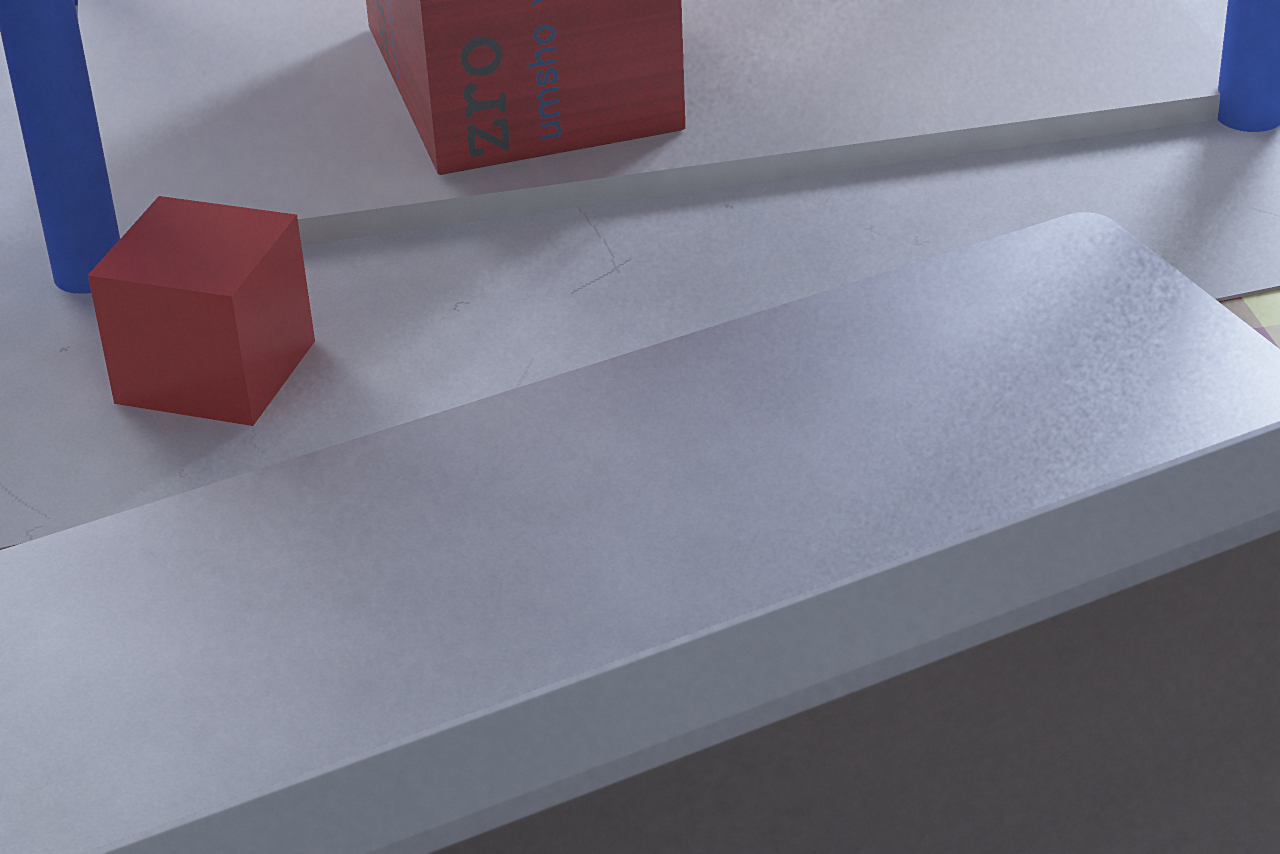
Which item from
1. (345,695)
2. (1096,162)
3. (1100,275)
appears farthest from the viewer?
(1096,162)

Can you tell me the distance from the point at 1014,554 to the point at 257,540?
349 mm

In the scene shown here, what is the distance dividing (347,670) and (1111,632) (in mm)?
309

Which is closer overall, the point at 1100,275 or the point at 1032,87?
the point at 1100,275

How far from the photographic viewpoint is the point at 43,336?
0.584m

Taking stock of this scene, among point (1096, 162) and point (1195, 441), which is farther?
point (1096, 162)

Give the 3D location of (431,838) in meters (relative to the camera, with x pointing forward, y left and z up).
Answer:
(0.149, 0.013, -0.025)

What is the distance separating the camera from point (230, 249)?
546 millimetres

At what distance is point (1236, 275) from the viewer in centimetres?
58.5

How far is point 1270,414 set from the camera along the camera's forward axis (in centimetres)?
52.0

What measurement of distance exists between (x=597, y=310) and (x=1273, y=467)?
0.416m

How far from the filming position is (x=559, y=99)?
62.0cm

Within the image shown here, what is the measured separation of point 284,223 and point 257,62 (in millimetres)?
136

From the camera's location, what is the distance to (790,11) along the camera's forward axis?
2.259 feet

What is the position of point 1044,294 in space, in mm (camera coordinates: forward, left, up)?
(560, -93, 30)

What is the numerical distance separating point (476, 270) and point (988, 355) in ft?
0.436

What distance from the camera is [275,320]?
554 mm

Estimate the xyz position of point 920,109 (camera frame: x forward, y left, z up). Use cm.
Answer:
(64.1, -7.3, 8.3)

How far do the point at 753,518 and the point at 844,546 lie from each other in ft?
0.067

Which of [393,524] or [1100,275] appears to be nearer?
[393,524]

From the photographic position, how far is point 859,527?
0.494 metres

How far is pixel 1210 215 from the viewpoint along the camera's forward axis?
60.7 cm

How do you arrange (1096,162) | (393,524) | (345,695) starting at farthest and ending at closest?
1. (1096,162)
2. (393,524)
3. (345,695)
